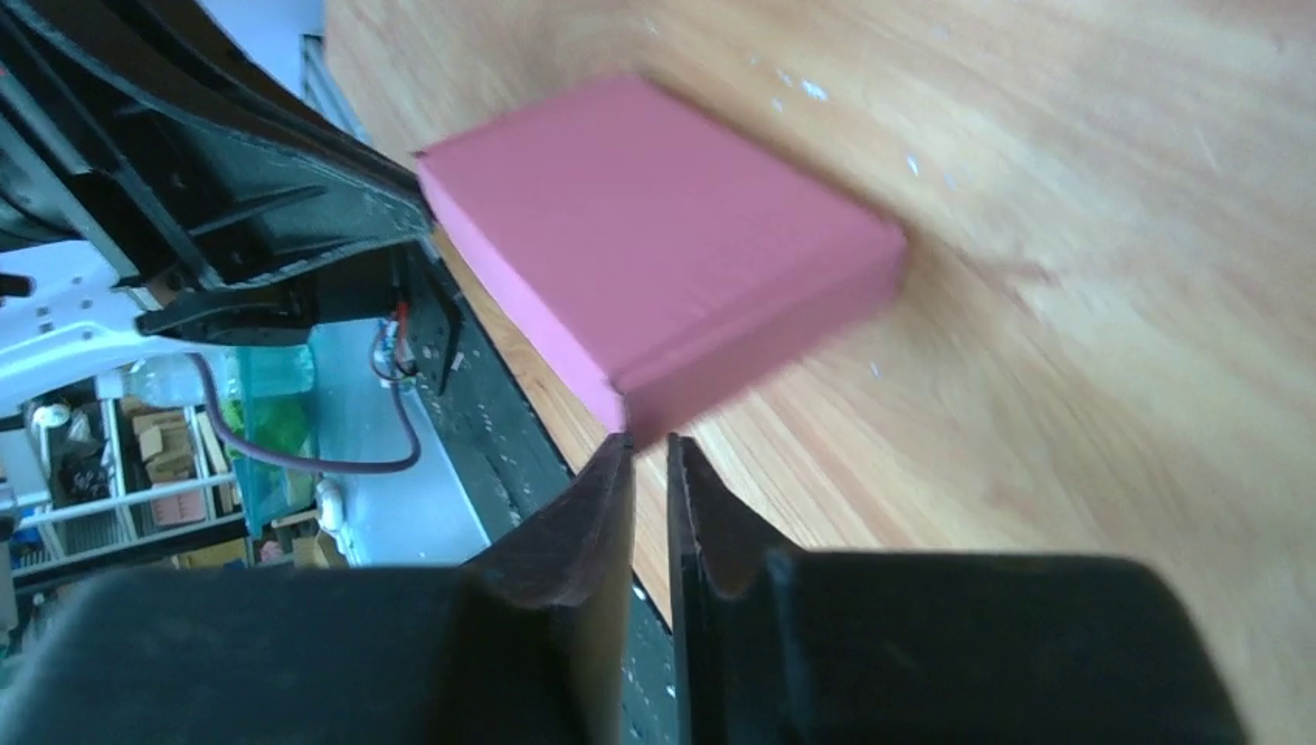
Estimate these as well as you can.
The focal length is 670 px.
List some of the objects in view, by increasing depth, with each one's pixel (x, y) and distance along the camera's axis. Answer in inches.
1. cardboard box: [151, 443]; 135.6 in
2. cardboard box: [165, 467]; 137.3 in

